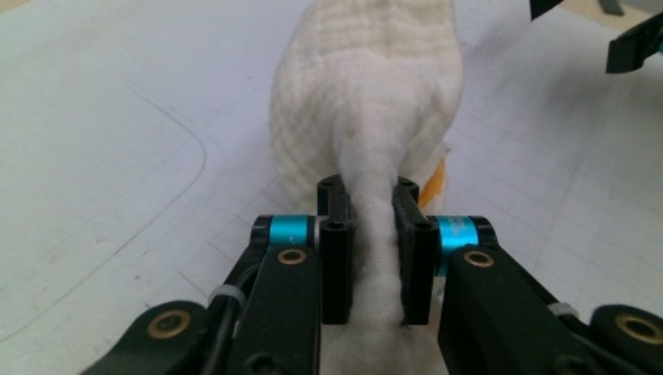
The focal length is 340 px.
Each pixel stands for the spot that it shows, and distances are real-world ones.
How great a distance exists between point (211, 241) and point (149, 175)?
2.25 inches

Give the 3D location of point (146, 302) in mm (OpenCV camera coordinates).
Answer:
(-85, 54, 155)

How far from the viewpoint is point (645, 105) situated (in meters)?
0.261

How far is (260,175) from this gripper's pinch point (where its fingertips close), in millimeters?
102

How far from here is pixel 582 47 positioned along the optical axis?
0.977 feet

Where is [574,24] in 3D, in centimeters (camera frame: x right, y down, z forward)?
(23.2, -15.4, 31.8)

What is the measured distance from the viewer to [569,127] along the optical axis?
0.244 meters

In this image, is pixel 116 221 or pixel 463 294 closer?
pixel 463 294

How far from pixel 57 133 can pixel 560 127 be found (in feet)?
1.100

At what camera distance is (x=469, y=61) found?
0.275 m

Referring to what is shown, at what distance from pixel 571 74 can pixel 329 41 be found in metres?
0.260

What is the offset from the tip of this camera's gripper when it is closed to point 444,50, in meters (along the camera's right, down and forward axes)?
(0.032, -0.057, 0.013)

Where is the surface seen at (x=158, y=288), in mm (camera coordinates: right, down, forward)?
(-81, 48, 159)

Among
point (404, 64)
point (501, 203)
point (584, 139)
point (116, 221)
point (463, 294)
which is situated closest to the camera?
point (463, 294)

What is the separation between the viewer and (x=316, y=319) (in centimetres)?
5.4

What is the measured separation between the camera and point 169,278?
162mm

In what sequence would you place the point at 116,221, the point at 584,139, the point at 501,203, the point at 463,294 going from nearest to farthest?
1. the point at 463,294
2. the point at 116,221
3. the point at 501,203
4. the point at 584,139

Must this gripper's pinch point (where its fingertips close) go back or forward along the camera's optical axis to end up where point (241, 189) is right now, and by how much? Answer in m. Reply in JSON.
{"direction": "forward", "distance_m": 0.080}

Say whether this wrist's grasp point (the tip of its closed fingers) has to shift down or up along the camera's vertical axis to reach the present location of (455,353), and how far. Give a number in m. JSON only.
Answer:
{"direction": "down", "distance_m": 0.028}

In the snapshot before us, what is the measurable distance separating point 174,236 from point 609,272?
0.234m

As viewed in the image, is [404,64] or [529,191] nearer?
[404,64]

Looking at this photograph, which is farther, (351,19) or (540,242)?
(540,242)

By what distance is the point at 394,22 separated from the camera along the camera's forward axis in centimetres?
11.8

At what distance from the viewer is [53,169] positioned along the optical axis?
0.189 m

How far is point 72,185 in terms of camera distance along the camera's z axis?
0.606ft

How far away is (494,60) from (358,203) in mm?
253

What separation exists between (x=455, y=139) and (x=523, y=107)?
7.1cm
